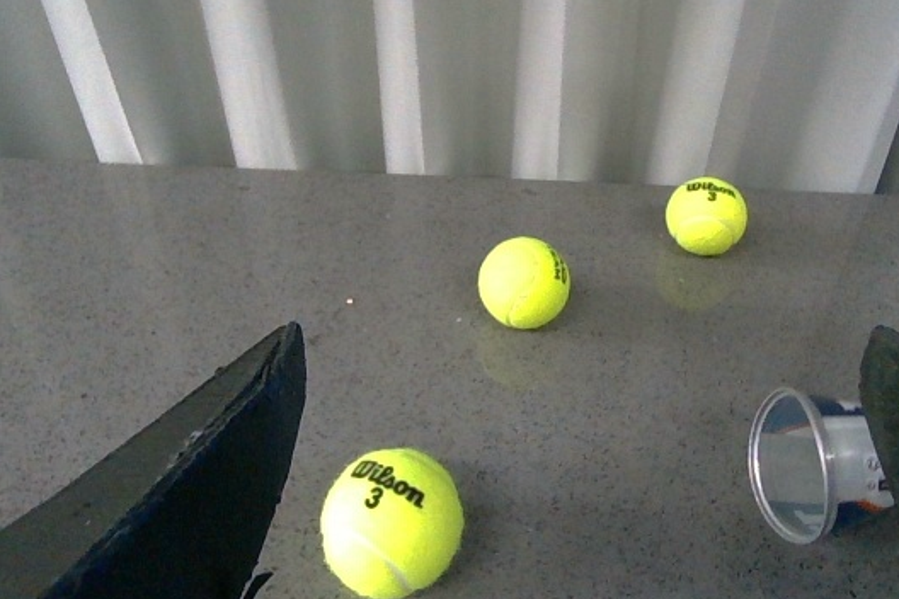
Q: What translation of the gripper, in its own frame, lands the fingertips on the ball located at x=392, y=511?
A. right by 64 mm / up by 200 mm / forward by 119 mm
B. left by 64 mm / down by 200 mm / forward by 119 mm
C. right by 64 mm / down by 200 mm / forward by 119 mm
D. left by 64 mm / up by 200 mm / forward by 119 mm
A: B
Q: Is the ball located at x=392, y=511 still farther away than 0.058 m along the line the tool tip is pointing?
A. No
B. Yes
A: B
